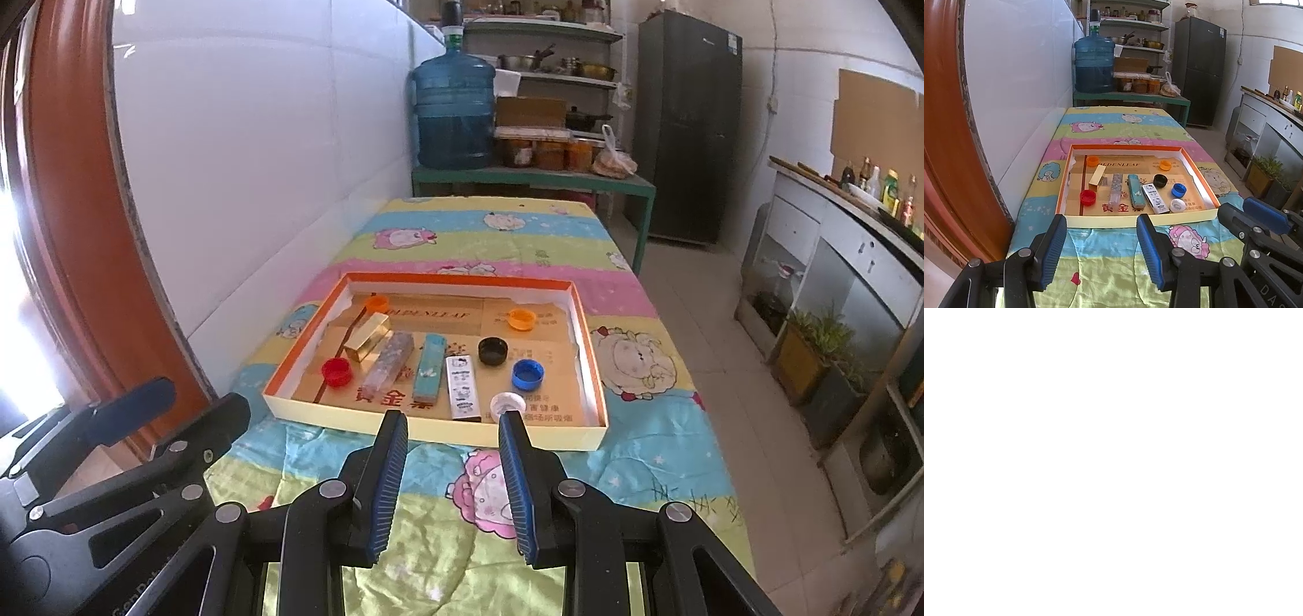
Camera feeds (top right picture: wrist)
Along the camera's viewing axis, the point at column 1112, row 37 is 180.2 cm out.
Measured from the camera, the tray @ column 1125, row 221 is 26.3 cm away.
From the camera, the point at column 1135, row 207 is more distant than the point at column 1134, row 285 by 12.3 cm.
